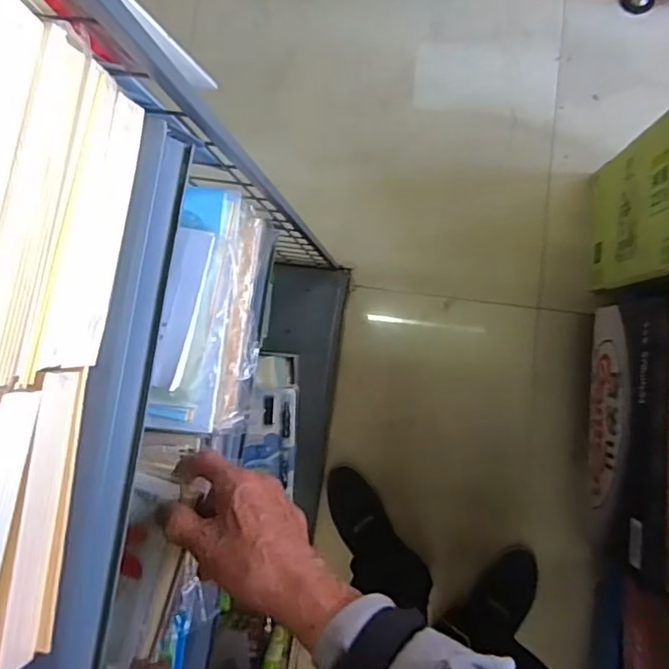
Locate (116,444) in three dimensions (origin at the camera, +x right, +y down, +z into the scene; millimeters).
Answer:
(-121, 59, 323)

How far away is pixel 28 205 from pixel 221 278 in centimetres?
25.8

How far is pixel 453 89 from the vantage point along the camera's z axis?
109.8 cm

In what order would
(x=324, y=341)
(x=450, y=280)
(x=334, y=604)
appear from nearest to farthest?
(x=334, y=604), (x=324, y=341), (x=450, y=280)

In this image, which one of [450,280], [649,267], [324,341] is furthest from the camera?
[450,280]

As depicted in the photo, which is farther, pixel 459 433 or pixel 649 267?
pixel 459 433

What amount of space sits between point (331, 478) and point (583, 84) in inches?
36.03

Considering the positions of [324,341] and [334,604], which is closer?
[334,604]

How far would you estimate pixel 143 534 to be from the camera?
1.476 ft

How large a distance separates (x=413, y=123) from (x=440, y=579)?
864mm

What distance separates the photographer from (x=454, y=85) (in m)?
1.098

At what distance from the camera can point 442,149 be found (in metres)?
1.086

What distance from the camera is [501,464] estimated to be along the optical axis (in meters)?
1.095

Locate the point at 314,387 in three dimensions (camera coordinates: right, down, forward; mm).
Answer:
(-35, 87, 1015)

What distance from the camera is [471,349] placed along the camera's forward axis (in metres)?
1.108

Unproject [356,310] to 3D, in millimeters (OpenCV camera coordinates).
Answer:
(44, -53, 1131)

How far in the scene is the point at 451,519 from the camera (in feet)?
3.649

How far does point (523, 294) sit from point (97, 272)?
919 millimetres

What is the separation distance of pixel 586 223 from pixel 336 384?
575 mm

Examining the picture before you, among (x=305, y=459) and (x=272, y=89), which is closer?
(x=305, y=459)

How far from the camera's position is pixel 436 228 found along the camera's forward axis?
110.5cm

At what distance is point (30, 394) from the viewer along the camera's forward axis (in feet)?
0.887

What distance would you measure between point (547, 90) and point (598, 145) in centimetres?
15.2
